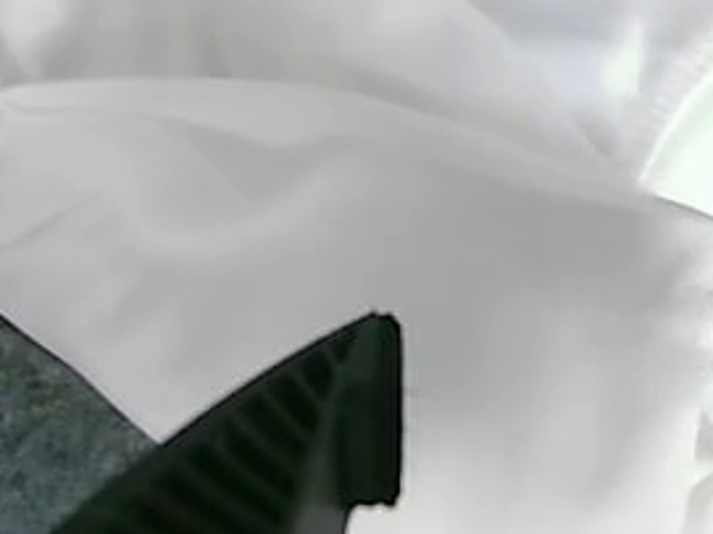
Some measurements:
Compare the spot at column 22, row 1 with the spot at column 693, row 288: which one is closer to the camera?
The spot at column 693, row 288 sits closer.
The spot at column 706, row 185 to the spot at column 224, row 1, how far? Report lengths in cm. Roughly is fine.
I'd say 8 cm.
what is distance of the spot at column 532, row 30 to the camera
Report lengths in cm. Roughly is fine.
The camera is 20 cm from the spot at column 532, row 30.
Camera-to-spot at column 224, row 1 range? Report lengths in cm. Roughly is fine.
Somewhere near 19 cm.
